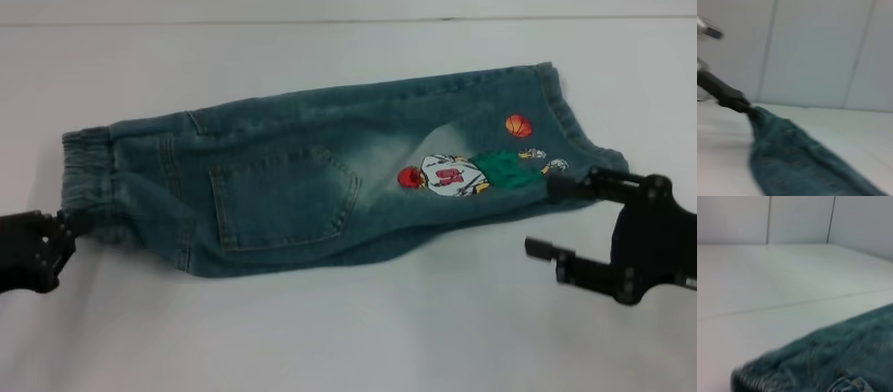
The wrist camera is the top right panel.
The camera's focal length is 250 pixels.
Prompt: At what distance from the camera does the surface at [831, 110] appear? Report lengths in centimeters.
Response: 104.4

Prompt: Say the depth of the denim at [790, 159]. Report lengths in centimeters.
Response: 51.3

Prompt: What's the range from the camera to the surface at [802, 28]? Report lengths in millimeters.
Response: 858

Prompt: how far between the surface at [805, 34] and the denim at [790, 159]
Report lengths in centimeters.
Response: 50.4

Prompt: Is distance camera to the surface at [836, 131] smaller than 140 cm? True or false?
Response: True

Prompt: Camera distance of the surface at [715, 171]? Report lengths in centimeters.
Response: 43.7

